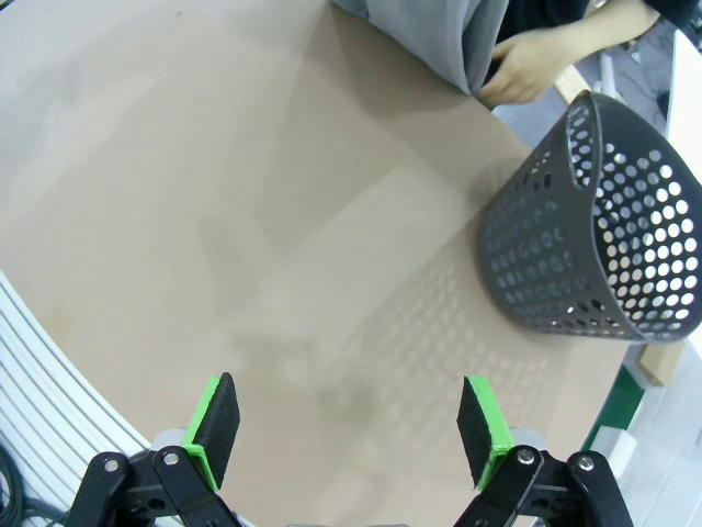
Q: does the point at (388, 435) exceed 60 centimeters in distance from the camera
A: nope
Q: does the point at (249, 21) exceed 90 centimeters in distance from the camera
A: nope
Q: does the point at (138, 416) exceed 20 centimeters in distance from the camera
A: yep
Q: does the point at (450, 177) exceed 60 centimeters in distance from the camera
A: nope
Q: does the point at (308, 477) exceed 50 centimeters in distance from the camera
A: nope
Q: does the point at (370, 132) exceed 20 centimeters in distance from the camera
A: yep
